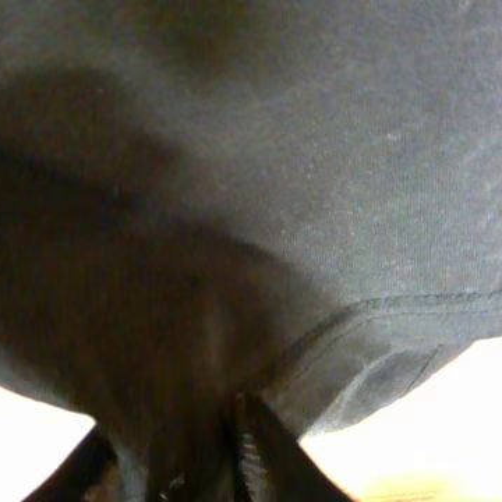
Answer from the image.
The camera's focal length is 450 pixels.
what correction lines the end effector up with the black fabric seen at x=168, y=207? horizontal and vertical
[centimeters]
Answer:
Left 0.5 centimetres and up 3.2 centimetres.
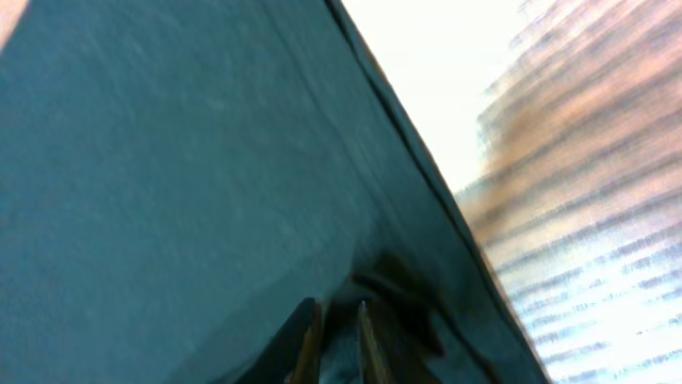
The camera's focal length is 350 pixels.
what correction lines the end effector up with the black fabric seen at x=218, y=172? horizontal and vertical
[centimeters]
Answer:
Left 4.7 centimetres and up 2.2 centimetres.
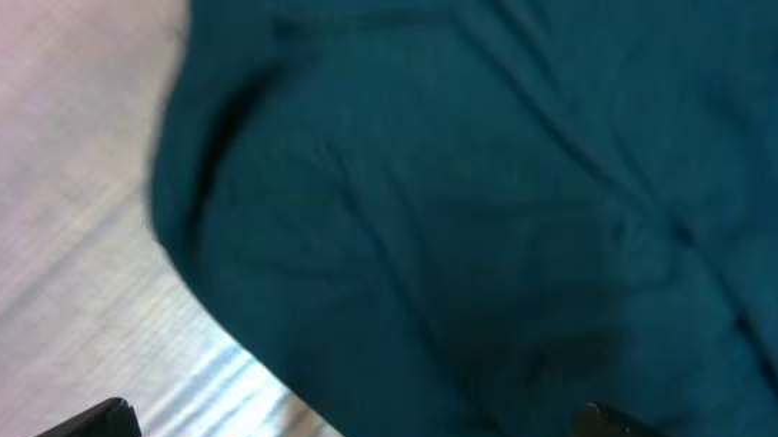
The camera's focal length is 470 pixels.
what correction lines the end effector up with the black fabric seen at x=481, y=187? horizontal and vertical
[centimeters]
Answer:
Right 5.2 centimetres and up 1.8 centimetres.
